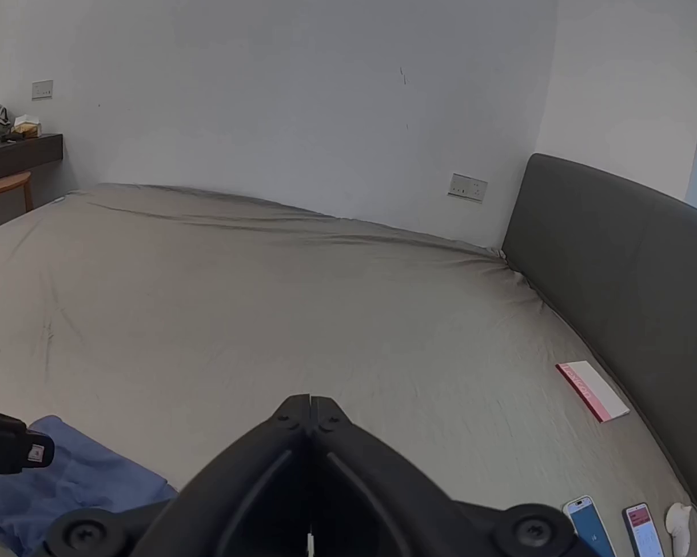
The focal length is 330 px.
Query: Work out how far the surface at [222, 343] is from the camera's viewpoint.
Result: ~56.1 centimetres
Query: nearer the camera? the surface at [477, 127] or the surface at [93, 383]
Result: the surface at [93, 383]
Query: Does the surface at [115, 247] lie farther from the camera than the surface at [319, 212]?
Result: no
Query: does the surface at [494, 392] exceed 85 centimetres in distance from the camera
Result: no
Query: Looking at this photo, what's the depth of the surface at [275, 143]?
Result: ~124.4 centimetres
